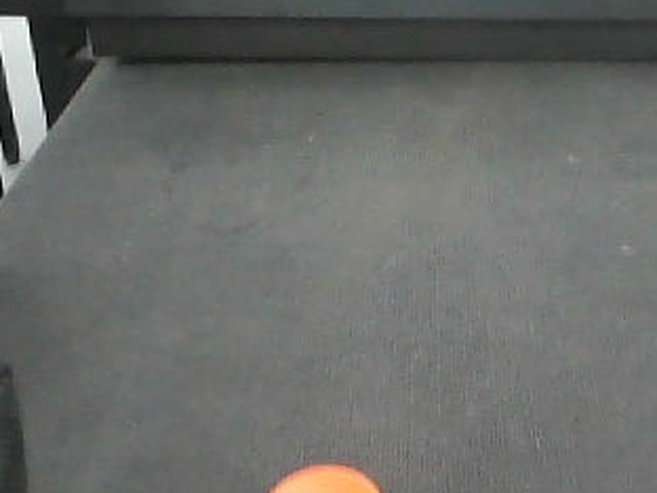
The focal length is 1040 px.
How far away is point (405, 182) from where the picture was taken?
2.417ft

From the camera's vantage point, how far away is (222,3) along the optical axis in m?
0.902

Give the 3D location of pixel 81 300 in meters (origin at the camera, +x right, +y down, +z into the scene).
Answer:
(-0.149, 0.032, 0.644)

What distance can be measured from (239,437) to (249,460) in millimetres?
17

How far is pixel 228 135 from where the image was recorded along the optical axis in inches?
31.71

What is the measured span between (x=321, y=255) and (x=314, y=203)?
64 millimetres

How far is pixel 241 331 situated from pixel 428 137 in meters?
0.258

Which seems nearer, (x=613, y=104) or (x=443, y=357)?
(x=443, y=357)

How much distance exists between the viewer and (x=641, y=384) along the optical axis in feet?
1.812

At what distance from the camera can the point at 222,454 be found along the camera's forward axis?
1.732 feet

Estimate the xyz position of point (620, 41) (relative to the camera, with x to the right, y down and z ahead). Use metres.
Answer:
(0.255, -0.178, 0.883)

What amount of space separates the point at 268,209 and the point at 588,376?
25.5 cm

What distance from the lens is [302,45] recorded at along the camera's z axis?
921 millimetres

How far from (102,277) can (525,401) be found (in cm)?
27.5

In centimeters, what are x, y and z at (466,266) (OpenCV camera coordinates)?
(8.6, 1.2, 64.6)

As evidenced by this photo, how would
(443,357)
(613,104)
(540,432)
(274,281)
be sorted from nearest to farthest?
(540,432) → (443,357) → (274,281) → (613,104)

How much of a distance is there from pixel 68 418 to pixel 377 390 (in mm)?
160

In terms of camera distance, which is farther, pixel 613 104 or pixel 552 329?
pixel 613 104

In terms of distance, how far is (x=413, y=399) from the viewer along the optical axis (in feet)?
1.811

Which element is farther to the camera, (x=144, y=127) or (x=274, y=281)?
(x=144, y=127)

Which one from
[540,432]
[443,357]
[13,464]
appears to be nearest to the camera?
[13,464]

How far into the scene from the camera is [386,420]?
0.539m

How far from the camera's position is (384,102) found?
842mm
